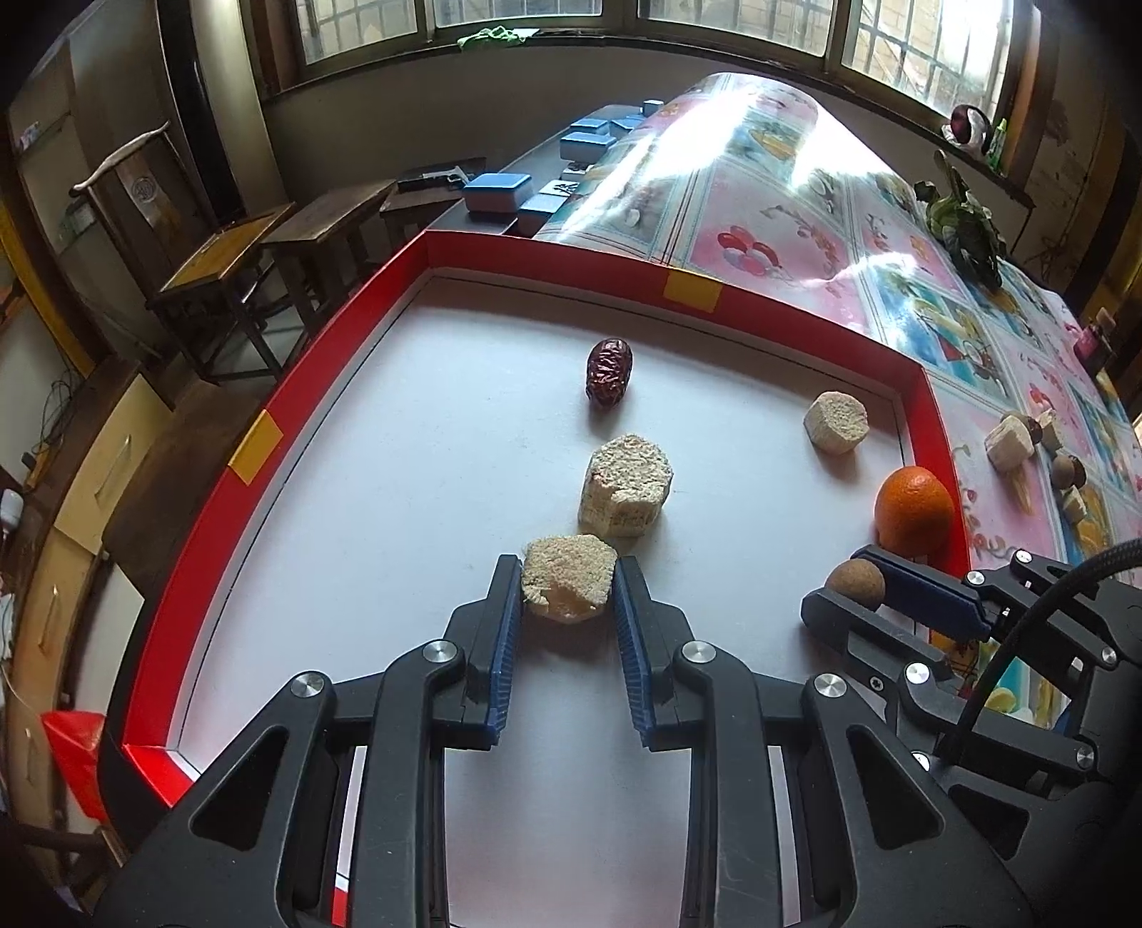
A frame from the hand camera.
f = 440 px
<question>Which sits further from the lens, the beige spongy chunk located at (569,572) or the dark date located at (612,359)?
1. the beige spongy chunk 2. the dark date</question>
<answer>2.</answer>
